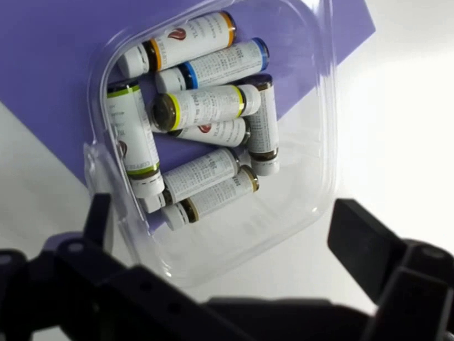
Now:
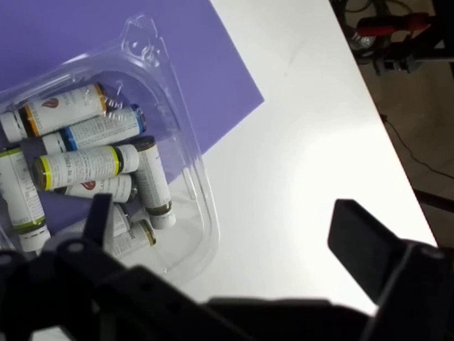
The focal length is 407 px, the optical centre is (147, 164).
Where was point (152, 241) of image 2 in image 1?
[255, 188]
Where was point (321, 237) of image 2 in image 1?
[416, 181]
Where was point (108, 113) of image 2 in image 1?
[231, 47]
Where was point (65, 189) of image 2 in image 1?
[179, 132]
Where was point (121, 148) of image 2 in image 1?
[243, 88]
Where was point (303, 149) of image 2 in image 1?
[413, 88]
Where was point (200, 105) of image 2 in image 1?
[317, 37]
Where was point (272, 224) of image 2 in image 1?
[371, 168]
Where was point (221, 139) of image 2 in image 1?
[333, 76]
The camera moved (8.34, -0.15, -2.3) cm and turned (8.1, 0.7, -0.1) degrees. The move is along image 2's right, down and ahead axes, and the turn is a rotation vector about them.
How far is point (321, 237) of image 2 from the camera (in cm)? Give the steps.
Same point in image 1: (416, 181)
Lens distortion: small
Corrected for the turn = (416, 181) rotated by (-8.1, -0.7, 0.1) degrees = (413, 239)
Disparity in x = 413 - 321 = 92 px
Pixels from centre = 413 - 147 = 266 px
Depth = (focal length · move right - pixels from centre · move ahead) / disparity = (407 · 8.34 - 266 · (-2.3)) / 92 = (3394.38 - (-611.8)) / 92 = 4006.18 / 92 = 43.5 cm
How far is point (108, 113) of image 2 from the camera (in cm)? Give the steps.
Same point in image 1: (231, 47)
Lens distortion: small
Corrected for the turn = (231, 47) rotated by (-8.1, -0.7, 0.1) degrees = (224, 108)
Disparity in x = 224 - 108 = 116 px
Pixels from centre = 224 - 147 = 77 px
Depth = (focal length · move right - pixels from centre · move ahead) / disparity = (407 · 8.34 - 77 · (-2.3)) / 116 = (3394.38 - (-177.1)) / 116 = 3571.48 / 116 = 30.8 cm
